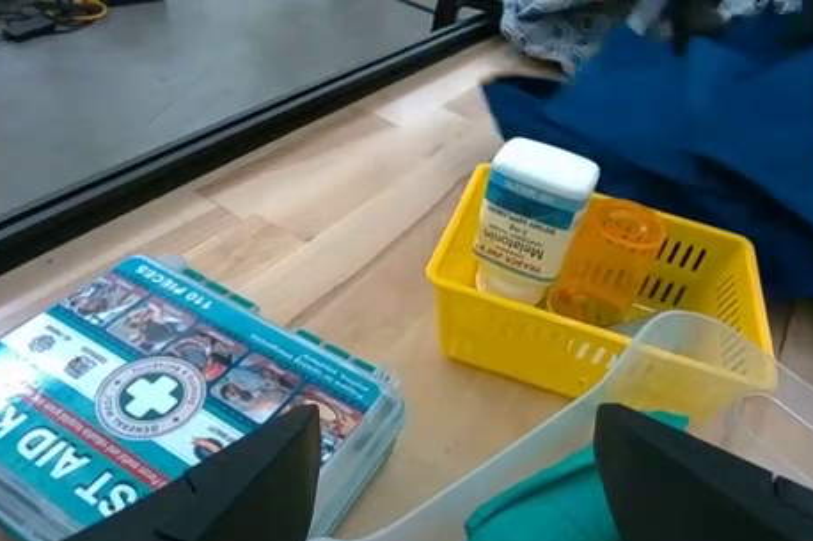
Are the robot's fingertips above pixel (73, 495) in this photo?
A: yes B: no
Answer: A
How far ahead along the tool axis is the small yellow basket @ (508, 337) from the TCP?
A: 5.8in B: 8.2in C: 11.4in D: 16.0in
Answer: A
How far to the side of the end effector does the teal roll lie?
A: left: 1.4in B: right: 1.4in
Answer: B
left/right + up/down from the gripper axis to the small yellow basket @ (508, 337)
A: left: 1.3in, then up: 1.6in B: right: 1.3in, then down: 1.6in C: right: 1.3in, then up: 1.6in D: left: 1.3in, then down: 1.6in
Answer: B
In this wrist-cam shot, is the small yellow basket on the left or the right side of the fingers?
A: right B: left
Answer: A
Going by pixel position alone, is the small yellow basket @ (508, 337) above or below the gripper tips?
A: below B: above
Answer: B
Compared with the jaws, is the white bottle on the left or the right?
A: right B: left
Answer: A
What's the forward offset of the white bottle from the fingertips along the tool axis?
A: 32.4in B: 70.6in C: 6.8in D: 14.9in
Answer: C
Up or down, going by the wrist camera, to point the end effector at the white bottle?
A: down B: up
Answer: B
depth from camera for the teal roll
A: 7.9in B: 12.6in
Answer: A
